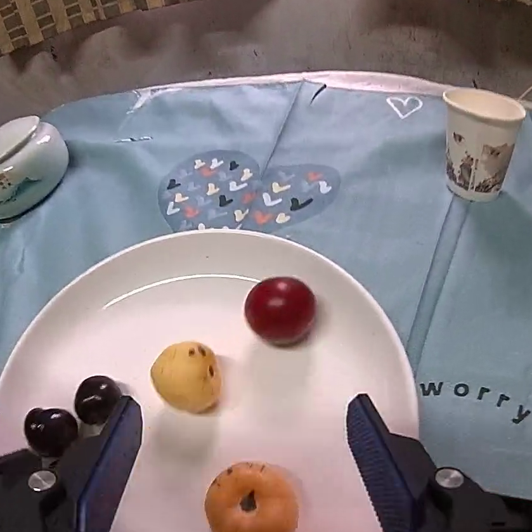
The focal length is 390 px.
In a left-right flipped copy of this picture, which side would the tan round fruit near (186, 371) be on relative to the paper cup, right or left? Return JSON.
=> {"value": "right"}
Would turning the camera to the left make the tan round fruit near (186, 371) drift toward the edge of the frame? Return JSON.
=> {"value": "no"}
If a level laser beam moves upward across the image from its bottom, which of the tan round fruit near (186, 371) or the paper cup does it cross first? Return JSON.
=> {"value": "the tan round fruit"}
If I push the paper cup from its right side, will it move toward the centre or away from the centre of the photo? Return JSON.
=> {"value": "toward the centre"}
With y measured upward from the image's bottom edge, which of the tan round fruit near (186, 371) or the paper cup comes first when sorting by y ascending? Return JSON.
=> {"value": "the tan round fruit"}
